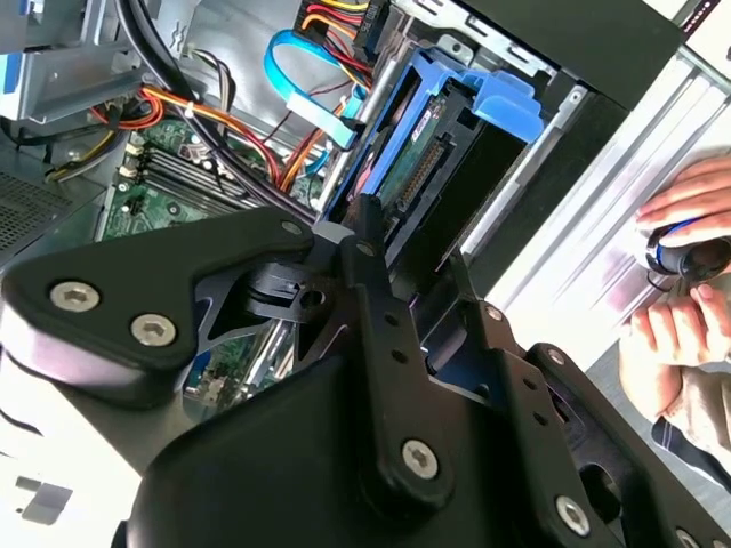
Nearer to camera: the spot at (470, 167), or the spot at (428, 464)?
Answer: the spot at (428, 464)
Nearer to camera: the spot at (716, 255), or the spot at (282, 260)?
Answer: the spot at (282, 260)
Nearer to camera: the spot at (318, 450), or the spot at (681, 99)?
Answer: the spot at (318, 450)
Give me the range from the camera to the spot at (551, 292).
Answer: 18.1 inches
What distance separates the spot at (716, 255) from the spot at (318, 450)?
Answer: 17.7 inches
